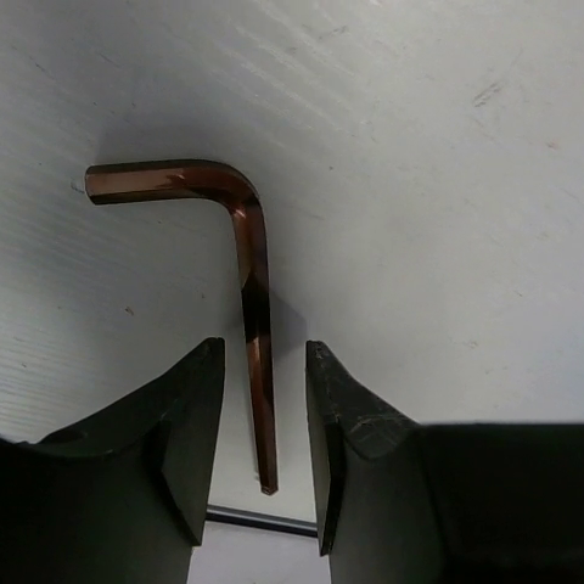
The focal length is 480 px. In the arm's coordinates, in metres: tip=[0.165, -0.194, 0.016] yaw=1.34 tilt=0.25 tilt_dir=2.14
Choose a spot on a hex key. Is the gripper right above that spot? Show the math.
Hex key: at (169, 179)
Spot straight below the gripper: (262, 345)
Error right in the image ≈ -0.019 m
Error up in the image ≈ 0.058 m
Image right, in the arm's axes = (cos(yaw), sin(yaw)) = (cos(1.34), sin(1.34)) = (0.229, 0.973)
Image up, in the arm's axes = (-sin(yaw), cos(yaw)) = (-0.973, 0.229)
Move = error right × image right + error up × image up = -0.019 × (0.229, 0.973) + 0.058 × (-0.973, 0.229) = (-0.061, -0.005) m
New position = tip + move = (0.165, -0.194) + (-0.061, -0.005) = (0.104, -0.199) m
Length of the move = √((-0.061)² + (-0.005)²) = 0.061 m
Lined up (within 0.02 m)? 0.061 ≥ 0.02, so no
